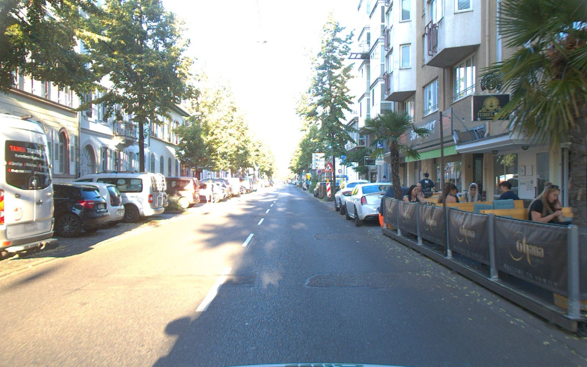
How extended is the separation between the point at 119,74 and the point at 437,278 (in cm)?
2165

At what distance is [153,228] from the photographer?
57.4ft

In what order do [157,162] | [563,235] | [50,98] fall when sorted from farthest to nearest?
[157,162] → [50,98] → [563,235]

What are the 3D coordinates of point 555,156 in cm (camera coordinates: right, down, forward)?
(742, -65, 1426)

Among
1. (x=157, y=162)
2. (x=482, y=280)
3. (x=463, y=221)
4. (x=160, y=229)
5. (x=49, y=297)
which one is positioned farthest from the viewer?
(x=157, y=162)

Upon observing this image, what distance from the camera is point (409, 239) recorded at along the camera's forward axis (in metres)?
11.8

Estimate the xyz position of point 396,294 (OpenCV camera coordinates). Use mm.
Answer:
(1349, 1492, 6811)

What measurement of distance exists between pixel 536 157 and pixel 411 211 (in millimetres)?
6606

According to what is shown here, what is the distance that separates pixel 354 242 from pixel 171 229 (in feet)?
22.7

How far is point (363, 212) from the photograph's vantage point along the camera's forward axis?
57.6ft

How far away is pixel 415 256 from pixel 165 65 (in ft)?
51.1

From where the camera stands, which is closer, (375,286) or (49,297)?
(49,297)

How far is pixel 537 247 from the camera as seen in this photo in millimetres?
5758

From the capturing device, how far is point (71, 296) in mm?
6748

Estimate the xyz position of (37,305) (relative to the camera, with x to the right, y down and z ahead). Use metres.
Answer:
(-3.34, 1.52, 6.33)

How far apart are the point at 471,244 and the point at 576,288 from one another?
9.19ft

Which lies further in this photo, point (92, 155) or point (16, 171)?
point (92, 155)

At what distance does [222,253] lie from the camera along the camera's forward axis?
35.3 feet

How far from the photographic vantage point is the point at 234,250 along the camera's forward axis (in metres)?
11.2

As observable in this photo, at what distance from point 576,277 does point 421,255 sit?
540cm

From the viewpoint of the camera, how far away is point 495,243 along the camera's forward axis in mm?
6936

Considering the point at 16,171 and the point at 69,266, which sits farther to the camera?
the point at 69,266

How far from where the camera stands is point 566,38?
5771mm
